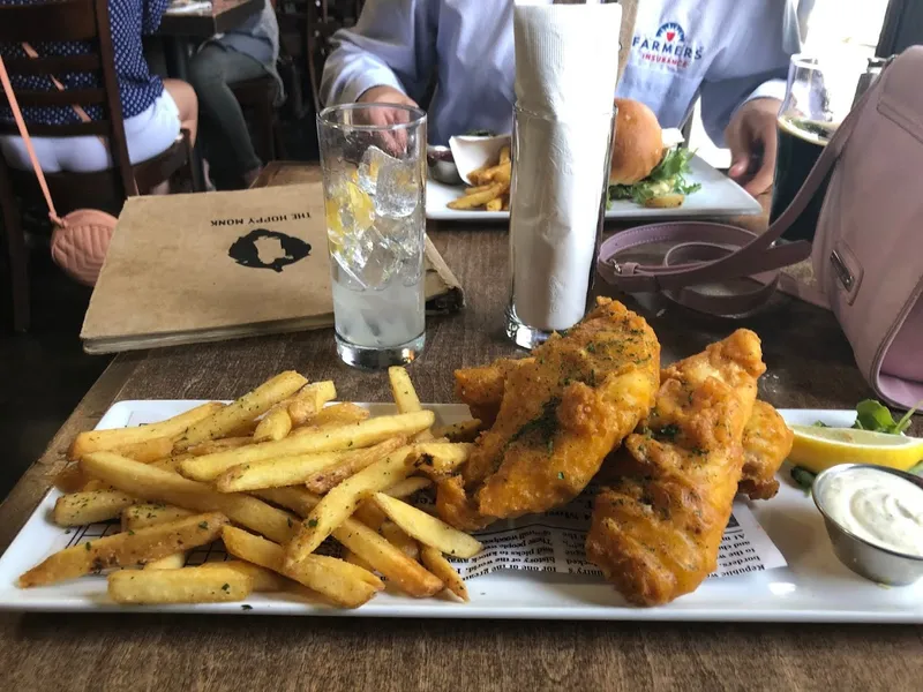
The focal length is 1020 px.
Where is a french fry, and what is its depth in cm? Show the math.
Location: (312, 443)
Edges: (182, 471), (434, 418)
Size in the image = √((434 − 182)² + (471 − 418)²) = 258 px
Actual size ≈ 12.1 cm
Distance = focal length × actual size / size in the image = 1020 × 12.1 / 258 = 47.8 cm
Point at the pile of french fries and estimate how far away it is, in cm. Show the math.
Location: (264, 499)
Edges: (53, 513), (465, 458)
Size in the image = √((465 − 53)² + (513 − 458)²) = 416 px
Actual size ≈ 18.6 cm
Distance = focal length × actual size / size in the image = 1020 × 18.6 / 416 = 45.6 cm
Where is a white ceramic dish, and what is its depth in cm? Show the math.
Location: (693, 205)
Edges: (426, 208), (756, 201)
Size in the image = √((756 − 426)² + (208 − 201)²) = 330 px
Actual size ≈ 26.7 cm
Distance = focal length × actual size / size in the image = 1020 × 26.7 / 330 = 82.5 cm
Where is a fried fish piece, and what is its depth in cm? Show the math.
Location: (678, 475)
Edges: (628, 598), (738, 330)
Size in the image = √((738 − 628)² + (598 − 330)²) = 290 px
Actual size ≈ 12.7 cm
Distance = focal length × actual size / size in the image = 1020 × 12.7 / 290 = 44.7 cm
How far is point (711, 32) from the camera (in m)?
1.025
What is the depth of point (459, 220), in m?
0.805
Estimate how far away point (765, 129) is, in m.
0.924
